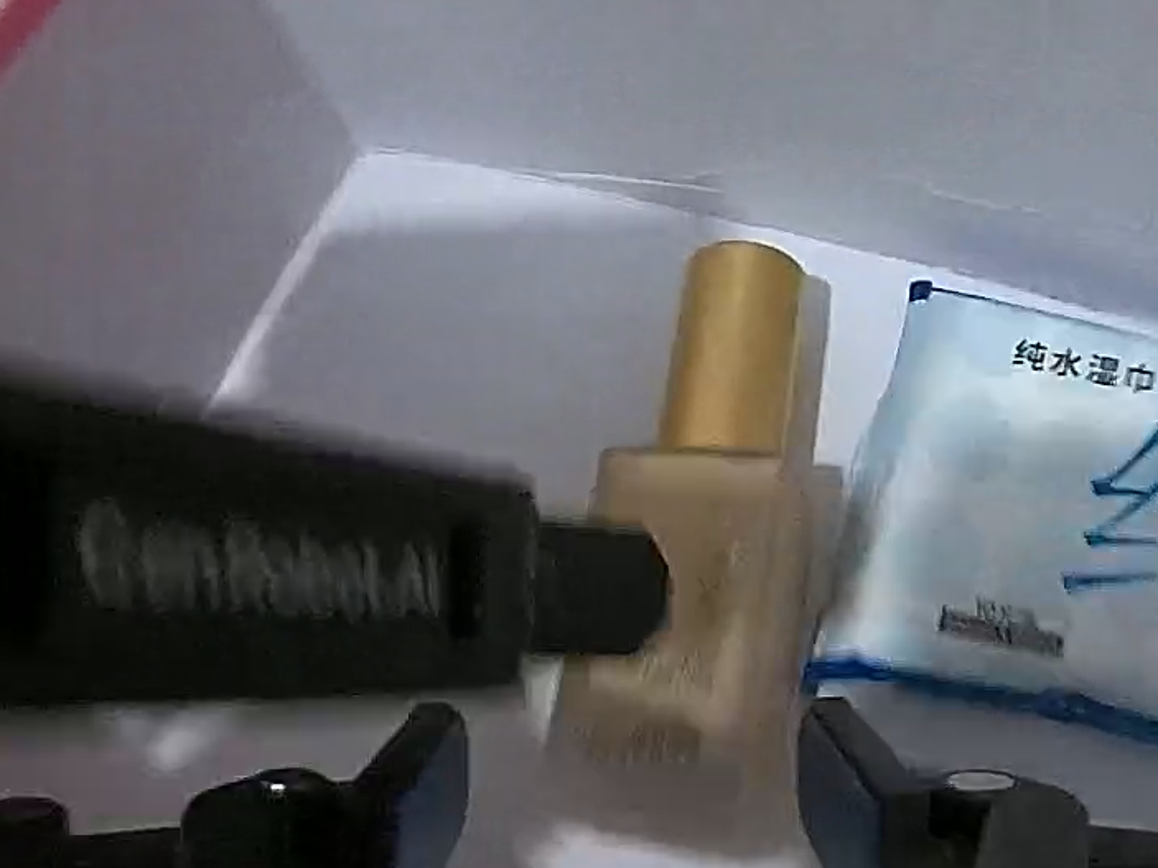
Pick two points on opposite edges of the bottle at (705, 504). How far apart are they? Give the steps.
True size: about 10.7 cm
Edge pixels: (659, 833), (743, 241)
Size in pixels = sqrt((743 - 659)^2 + (833 - 241)^2) = 598 px
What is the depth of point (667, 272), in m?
0.26
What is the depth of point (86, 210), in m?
0.22
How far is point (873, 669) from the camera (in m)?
0.20
